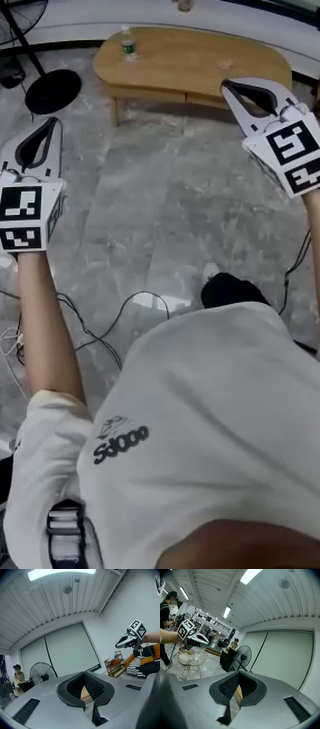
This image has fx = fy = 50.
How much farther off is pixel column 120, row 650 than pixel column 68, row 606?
0.25 m
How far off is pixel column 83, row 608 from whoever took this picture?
1.59 m
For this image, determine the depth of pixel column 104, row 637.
1.78 m
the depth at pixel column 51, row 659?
1.65 m
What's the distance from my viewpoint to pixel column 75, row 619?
1.76 m
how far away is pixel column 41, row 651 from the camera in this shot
1.66 m
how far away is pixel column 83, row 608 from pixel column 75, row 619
0.62 m
